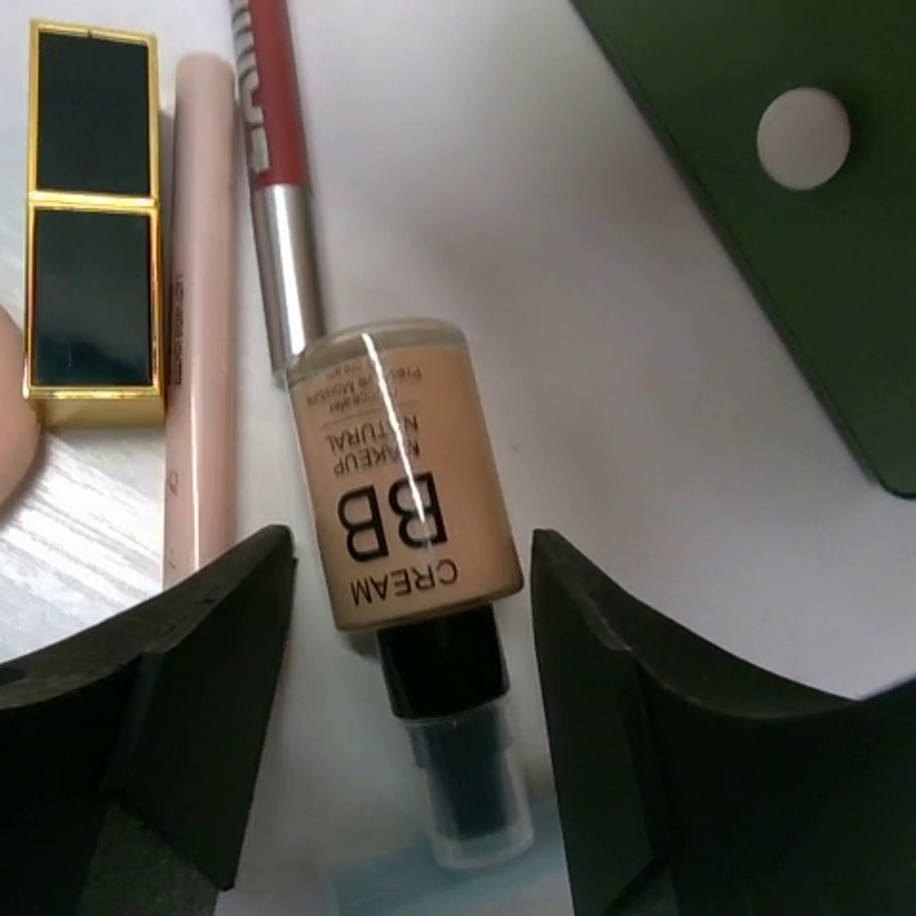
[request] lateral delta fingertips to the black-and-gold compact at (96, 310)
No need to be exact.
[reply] Left 5 centimeters.
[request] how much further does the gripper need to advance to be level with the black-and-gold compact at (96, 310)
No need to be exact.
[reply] 2 centimeters.
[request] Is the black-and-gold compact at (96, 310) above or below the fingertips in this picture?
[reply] Above.
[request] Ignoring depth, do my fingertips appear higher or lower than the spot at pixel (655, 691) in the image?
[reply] Higher.
